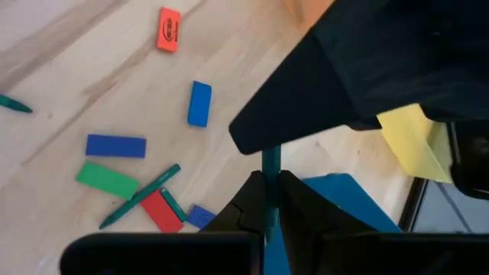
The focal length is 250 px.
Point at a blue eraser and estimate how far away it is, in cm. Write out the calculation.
Pixel: (104, 145)
Opposite edges: (115, 156), (116, 135)
Size in the image = √((116 - 115)² + (156 - 135)²) = 21 px
True size ≈ 1.9 cm
Depth = focal length × true size / size in the image = 250 × 1.9 / 21 = 22.6 cm
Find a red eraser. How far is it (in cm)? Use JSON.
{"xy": [158, 210], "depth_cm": 23.9}
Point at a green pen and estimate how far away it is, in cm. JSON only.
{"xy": [141, 195], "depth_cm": 23.3}
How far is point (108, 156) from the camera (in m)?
0.224
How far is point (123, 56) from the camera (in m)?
0.239
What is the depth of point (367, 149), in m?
0.425
